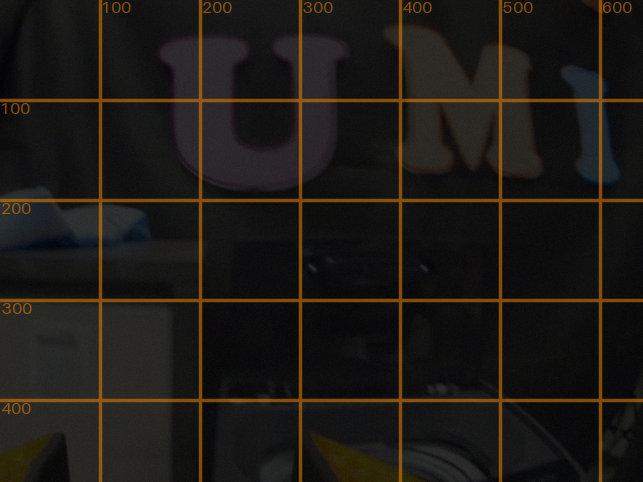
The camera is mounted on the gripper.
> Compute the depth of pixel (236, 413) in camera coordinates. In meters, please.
0.50 m
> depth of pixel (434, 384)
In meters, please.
0.59 m
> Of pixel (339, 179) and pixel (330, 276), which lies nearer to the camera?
pixel (330, 276)
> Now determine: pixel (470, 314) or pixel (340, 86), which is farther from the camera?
pixel (340, 86)
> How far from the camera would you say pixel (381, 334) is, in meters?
0.58 m
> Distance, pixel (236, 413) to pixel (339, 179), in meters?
0.45 m
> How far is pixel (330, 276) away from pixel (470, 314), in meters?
0.21 m
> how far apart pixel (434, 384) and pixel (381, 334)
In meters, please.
0.12 m
